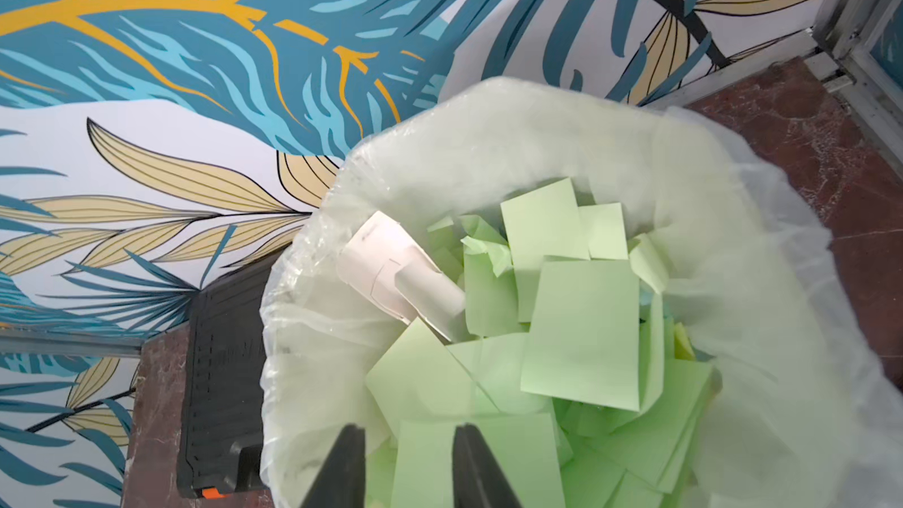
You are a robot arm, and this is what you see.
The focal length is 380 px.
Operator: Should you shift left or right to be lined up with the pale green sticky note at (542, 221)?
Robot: right
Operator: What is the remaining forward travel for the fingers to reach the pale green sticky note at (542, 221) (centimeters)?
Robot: 15.2
